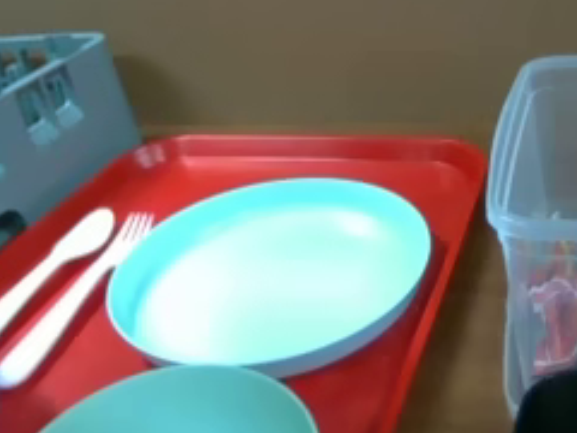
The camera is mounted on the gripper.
Operator: Is the surface at <191, 119> farther from the camera than the surface at <143, 193>, or is it the other way around?
Robot: The surface at <191, 119>
Operator: 10 inches: is the surface at <465, 301> farther than that from the camera?
Robot: Yes
Operator: Give the 3D distance separating the surface at <82, 224> and the surface at <349, 347>. Report lengths in inches.
Robot: 9.6 inches
Operator: Checking: how far is the surface at <349, 347> from my camera right now? Report lengths in inches.
Robot: 15.1 inches
